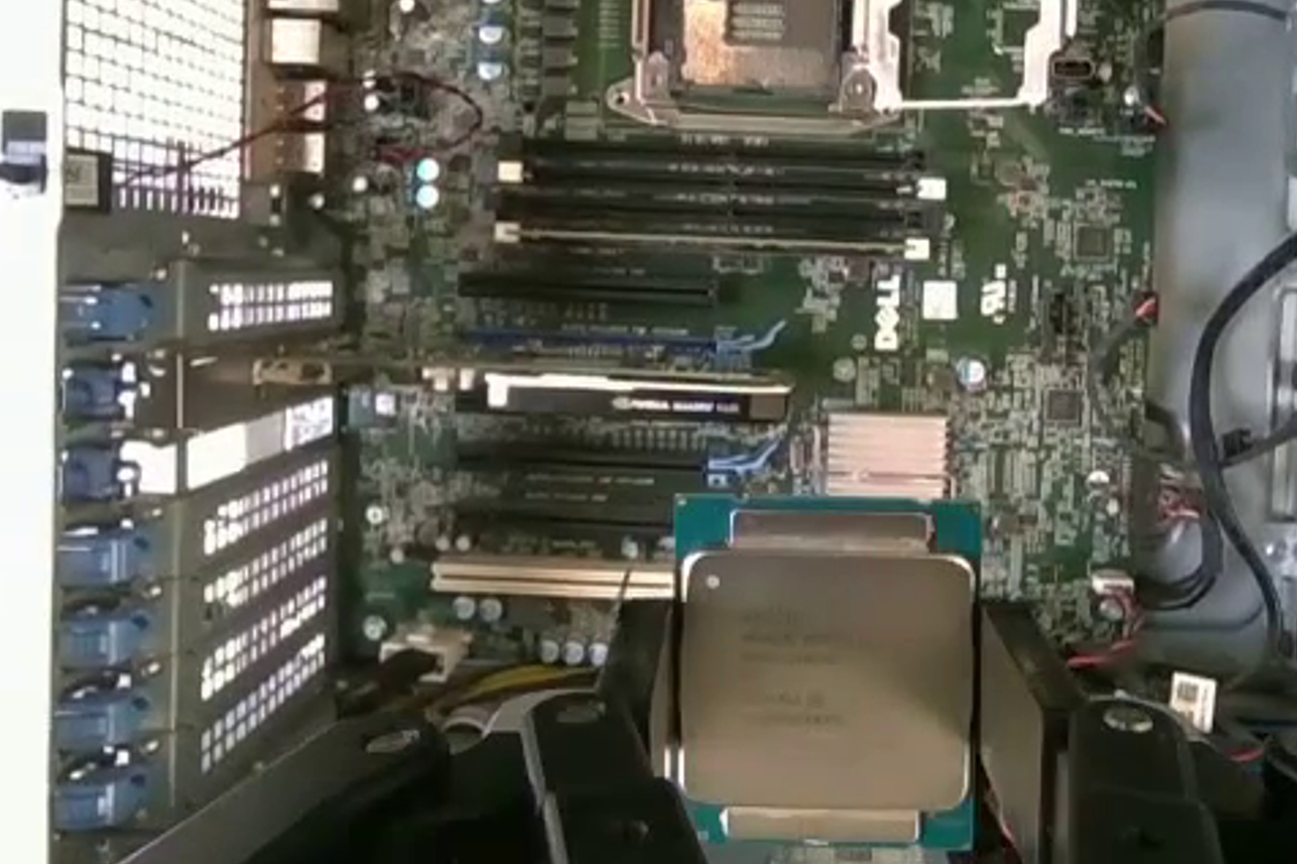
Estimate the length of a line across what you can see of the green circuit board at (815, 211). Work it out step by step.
Actual span ≈ 29.1 cm
Endpoints: (331, 207), (1151, 215)
Span in pixels = √((1151 - 331)² + (215 - 207)²) = 820 px
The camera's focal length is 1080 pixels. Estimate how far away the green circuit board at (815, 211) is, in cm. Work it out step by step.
Distance from the camera = focal length × actual span / span in pixels = 1080 × 29.1 / 820 = 38.3 cm
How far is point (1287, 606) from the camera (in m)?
0.40
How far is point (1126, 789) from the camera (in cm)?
9.4
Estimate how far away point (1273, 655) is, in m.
0.39
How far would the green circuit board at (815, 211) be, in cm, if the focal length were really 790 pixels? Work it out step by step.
Distance from the camera = focal length × actual span / span in pixels = 790 × 29.1 / 820 = 28.0 cm
